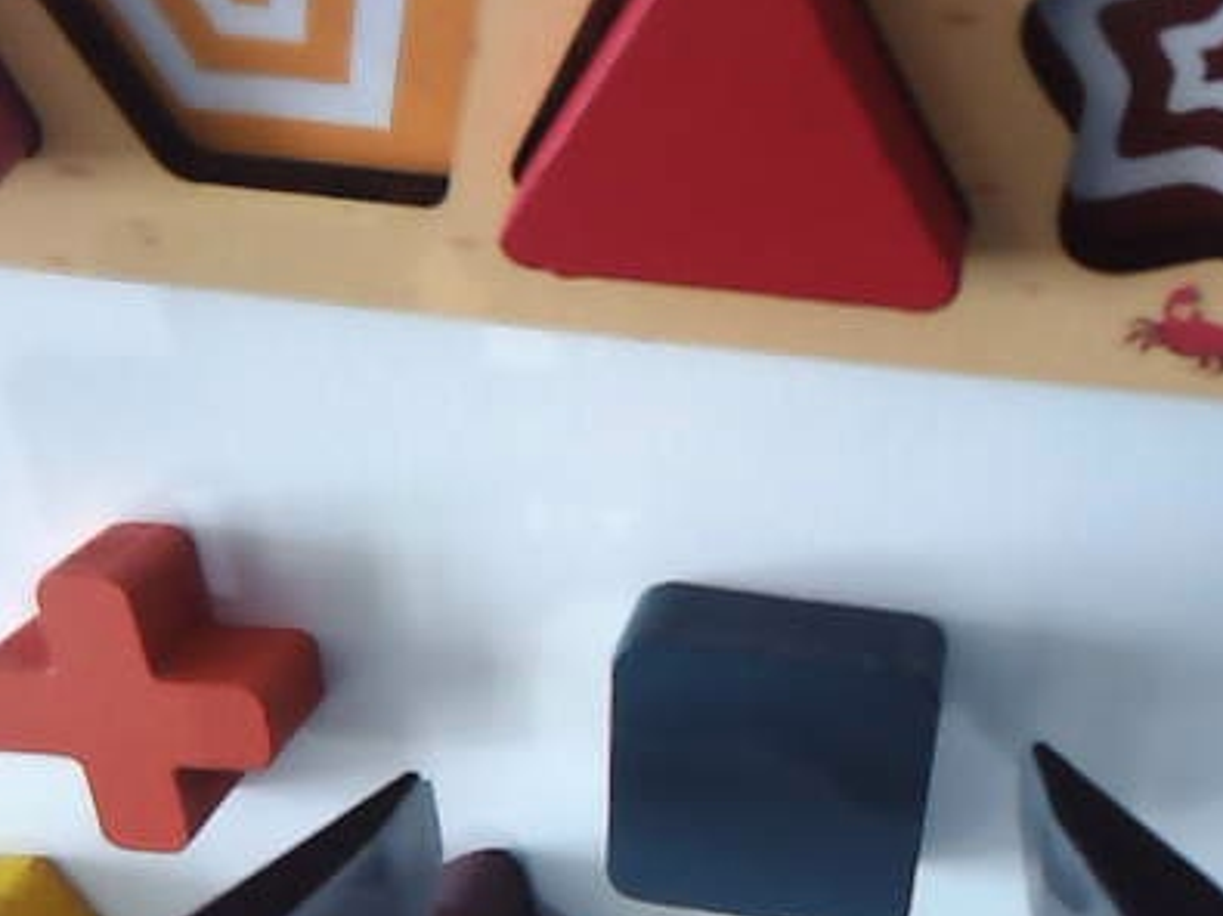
**Question:** Wider than 0.02 metres? I mean the cube at (772, 722). Reply YES or NO.
**Answer:** YES

**Question:** The red triangle at (738, 143) from the cube at (772, 722), distance? Reply in plain English.
**Answer:** My estimate is 0.059 metres.

**Question:** Compute the depth of the red triangle at (738, 143) in camera coordinates. Reply in plain English.
**Answer:** The depth is 0.102 metres.

